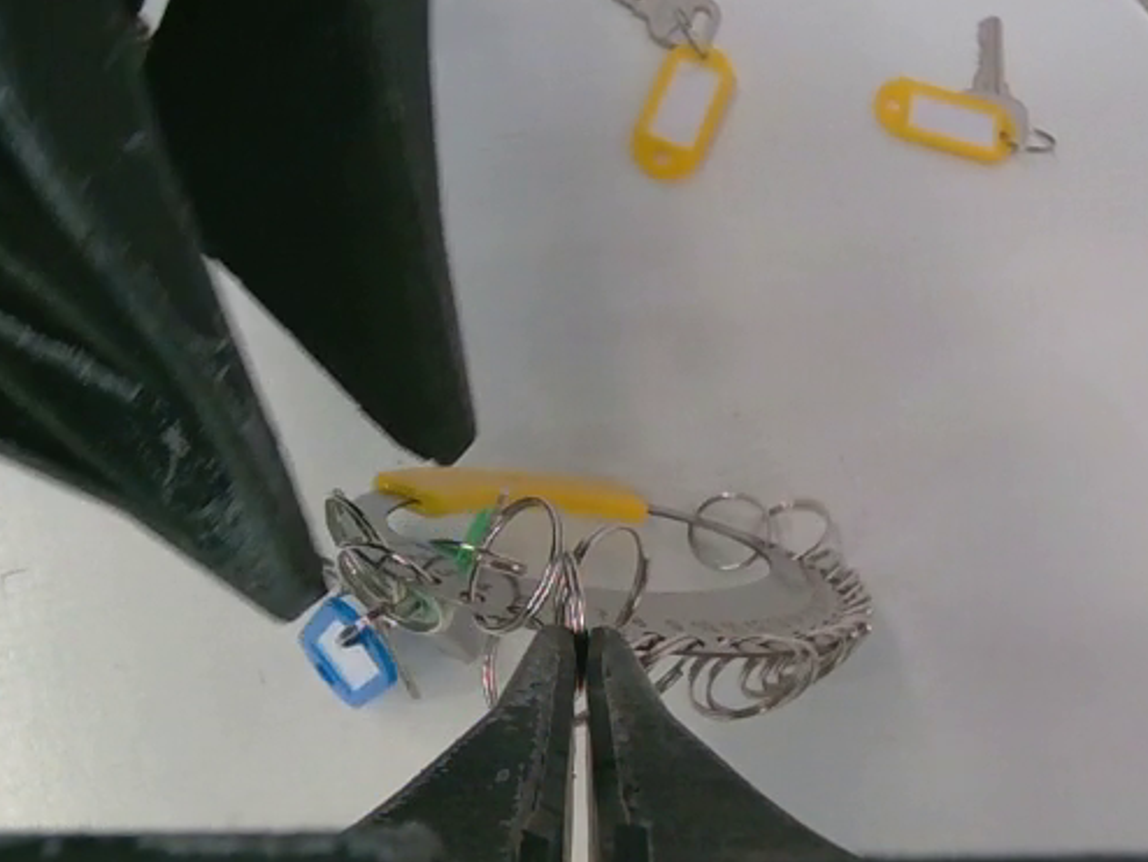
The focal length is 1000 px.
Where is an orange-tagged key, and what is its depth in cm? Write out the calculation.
Position in the image: (689, 101)
Endpoints: (650, 99), (719, 126)
Apparent size = sqrt((719 - 650)^2 + (126 - 99)^2) = 74 px
Physical size: about 2.3 cm
Distance from the camera = focal length * physical size / apparent size = 1000 * 2.3 / 74 = 31.1 cm
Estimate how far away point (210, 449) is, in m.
0.127
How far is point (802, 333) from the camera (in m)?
0.294
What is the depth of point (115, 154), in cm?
10.5
